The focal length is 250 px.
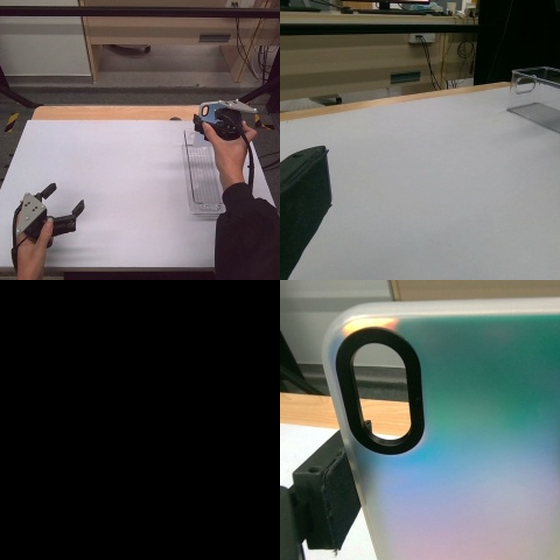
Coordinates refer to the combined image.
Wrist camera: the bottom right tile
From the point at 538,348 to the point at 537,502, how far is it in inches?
1.80

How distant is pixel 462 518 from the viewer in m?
0.078

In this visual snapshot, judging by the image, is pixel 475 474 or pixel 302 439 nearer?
pixel 475 474

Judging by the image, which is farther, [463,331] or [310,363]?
[310,363]

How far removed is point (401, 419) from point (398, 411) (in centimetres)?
2.2

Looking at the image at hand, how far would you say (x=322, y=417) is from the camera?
452 millimetres

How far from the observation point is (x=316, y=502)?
0.064 meters

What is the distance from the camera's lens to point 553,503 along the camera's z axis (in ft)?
0.232

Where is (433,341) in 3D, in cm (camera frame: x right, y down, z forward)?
(0.3, -1.6, 5.1)

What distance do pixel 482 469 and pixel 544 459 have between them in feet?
0.054

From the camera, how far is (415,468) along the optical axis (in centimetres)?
7.0

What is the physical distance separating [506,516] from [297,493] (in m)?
0.058

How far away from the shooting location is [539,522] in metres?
0.075

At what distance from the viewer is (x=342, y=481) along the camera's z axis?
0.233ft

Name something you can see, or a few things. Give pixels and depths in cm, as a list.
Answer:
- frosted phone case (491, 442): 6.3 cm

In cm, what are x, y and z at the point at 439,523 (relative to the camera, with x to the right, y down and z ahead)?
(0.6, 3.3, 8.0)

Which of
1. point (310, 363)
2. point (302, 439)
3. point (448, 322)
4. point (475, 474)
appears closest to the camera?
point (448, 322)

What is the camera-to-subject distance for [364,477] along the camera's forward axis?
7.3 cm
